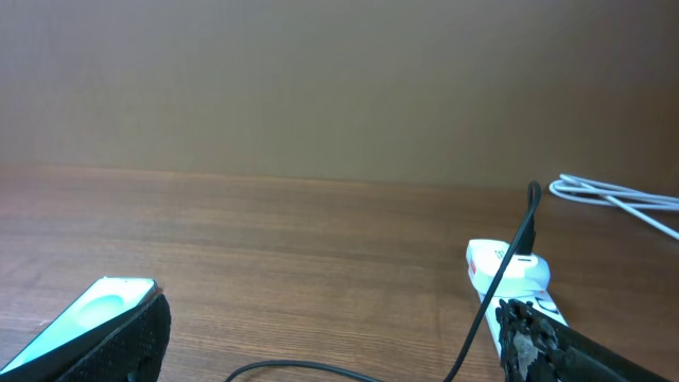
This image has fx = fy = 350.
<question>How deep is the phone relative to the fingertips, in the gripper's pointing direction, in centimetres?</question>
<answer>20.4 cm</answer>
<question>Which direction, left or right, aligns the end effector with the phone?</question>
<answer>Left</answer>
